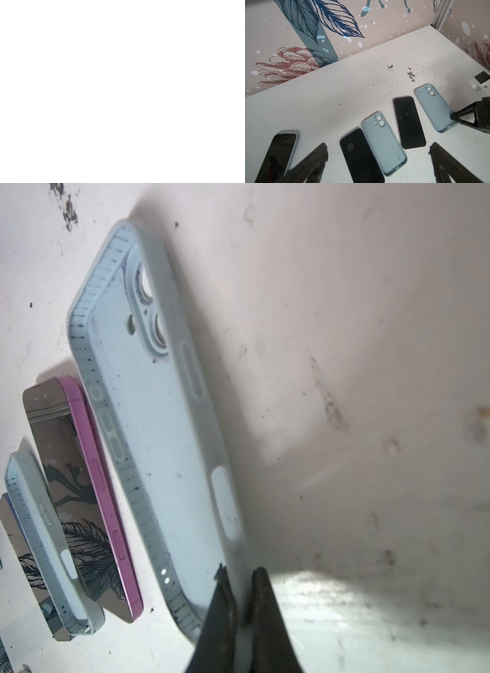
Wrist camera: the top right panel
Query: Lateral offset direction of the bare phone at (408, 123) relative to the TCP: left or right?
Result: Right, judging by the image.
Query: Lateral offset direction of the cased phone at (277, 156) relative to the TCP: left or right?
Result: Left, judging by the image.
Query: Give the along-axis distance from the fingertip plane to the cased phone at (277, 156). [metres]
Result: About 0.120 m, forward only.
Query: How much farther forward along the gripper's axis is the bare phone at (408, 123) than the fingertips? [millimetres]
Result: 185 mm or so.
